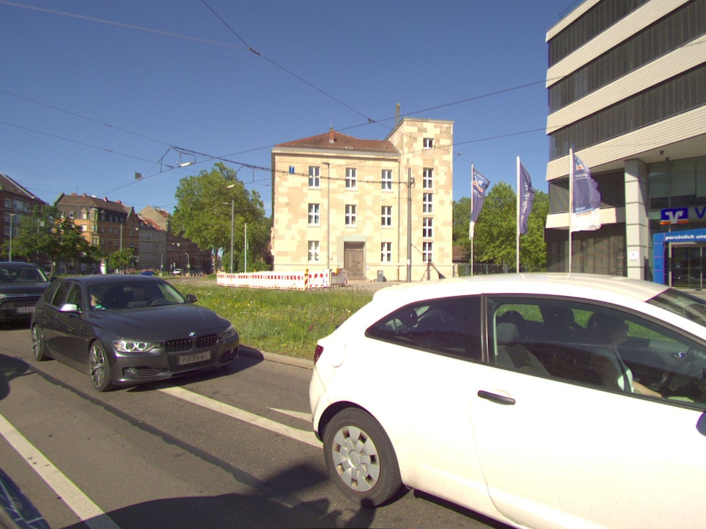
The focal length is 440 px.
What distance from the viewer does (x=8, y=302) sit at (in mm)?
10381

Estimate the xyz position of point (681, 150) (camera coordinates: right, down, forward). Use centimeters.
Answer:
(1958, -661, 2651)

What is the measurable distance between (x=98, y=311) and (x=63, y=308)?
0.90 metres

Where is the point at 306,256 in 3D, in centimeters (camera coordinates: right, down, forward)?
(-444, -71, 4193)

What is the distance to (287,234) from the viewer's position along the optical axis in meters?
41.6

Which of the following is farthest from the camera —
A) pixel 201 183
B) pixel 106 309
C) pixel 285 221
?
pixel 201 183

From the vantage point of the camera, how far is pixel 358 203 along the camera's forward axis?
141ft

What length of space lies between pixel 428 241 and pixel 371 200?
677 cm

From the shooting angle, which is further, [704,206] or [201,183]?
[201,183]

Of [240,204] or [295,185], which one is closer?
[295,185]

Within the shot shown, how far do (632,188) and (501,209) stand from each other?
135ft

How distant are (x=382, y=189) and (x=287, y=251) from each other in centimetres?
1177

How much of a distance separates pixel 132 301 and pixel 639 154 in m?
30.2

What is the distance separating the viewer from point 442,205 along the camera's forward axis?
1689 inches

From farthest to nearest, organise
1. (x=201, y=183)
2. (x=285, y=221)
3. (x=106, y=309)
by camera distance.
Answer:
(x=201, y=183), (x=285, y=221), (x=106, y=309)

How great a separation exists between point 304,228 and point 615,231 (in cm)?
2563

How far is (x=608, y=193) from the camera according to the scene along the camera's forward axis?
3174 centimetres

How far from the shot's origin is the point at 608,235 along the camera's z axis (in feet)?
107

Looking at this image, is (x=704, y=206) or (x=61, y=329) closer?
(x=61, y=329)

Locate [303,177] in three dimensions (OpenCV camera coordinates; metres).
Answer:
(-4.71, -8.09, 41.96)

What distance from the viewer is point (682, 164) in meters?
28.7

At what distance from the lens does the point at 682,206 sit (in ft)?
93.0

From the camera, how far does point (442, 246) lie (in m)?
42.9
